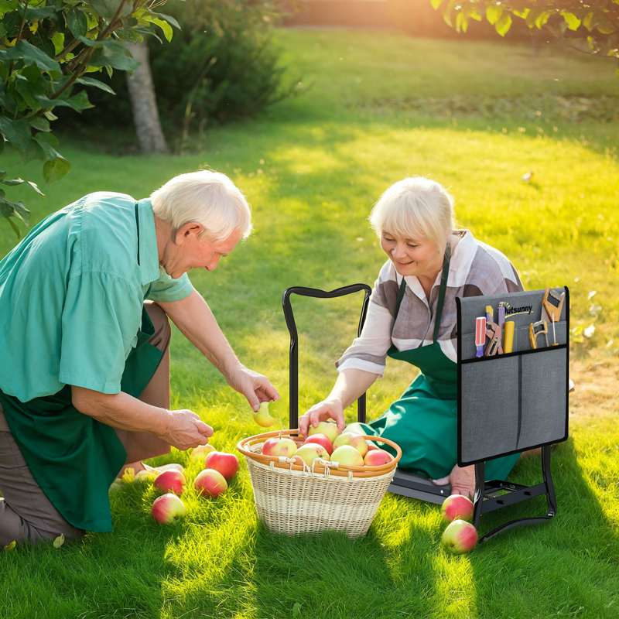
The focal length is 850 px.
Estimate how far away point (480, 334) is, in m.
3.184
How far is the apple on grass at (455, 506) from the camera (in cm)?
341.8
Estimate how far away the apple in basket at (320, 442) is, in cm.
332.8
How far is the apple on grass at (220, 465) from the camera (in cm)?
377.3
